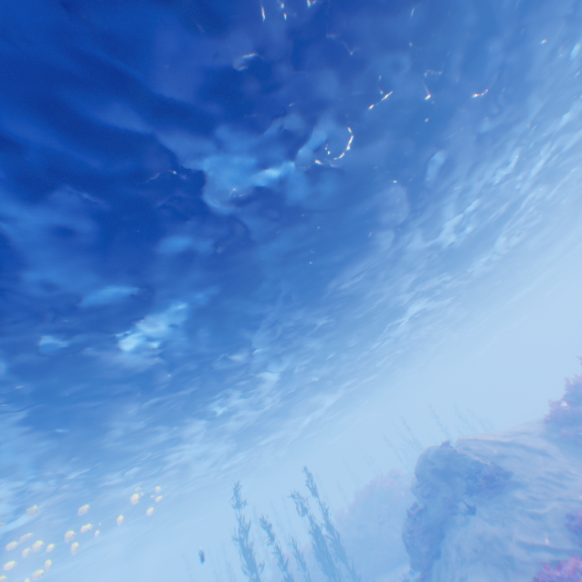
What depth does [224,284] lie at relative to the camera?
1076 centimetres

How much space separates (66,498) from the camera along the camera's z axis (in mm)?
18354

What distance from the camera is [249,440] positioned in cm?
2927

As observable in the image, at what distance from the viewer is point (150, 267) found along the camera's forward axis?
342 inches

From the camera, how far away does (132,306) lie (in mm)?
9494

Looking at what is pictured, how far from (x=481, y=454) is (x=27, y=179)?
19597mm

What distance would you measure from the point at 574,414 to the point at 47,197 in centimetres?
2133

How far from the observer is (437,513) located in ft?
43.9

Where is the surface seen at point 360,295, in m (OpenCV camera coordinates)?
(3.99, 0.26, 16.74)

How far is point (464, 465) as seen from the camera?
13729 mm

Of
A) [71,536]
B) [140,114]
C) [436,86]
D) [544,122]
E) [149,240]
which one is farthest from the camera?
[71,536]

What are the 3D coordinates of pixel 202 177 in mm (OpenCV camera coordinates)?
(-2253, -2886, 7454)

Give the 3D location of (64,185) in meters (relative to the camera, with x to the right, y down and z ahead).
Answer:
(-4.79, -2.24, 6.19)

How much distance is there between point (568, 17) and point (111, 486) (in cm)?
3283

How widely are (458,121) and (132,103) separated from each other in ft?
33.7

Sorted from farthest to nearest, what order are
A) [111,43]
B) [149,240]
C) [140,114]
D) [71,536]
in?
[71,536], [149,240], [140,114], [111,43]

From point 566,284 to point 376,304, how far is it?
56.7 meters

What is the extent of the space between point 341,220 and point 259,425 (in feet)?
72.4

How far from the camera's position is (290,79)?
674 centimetres

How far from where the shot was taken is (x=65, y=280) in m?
7.75

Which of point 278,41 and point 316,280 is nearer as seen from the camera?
point 278,41

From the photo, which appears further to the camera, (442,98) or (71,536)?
(71,536)

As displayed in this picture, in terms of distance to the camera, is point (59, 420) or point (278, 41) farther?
point (59, 420)
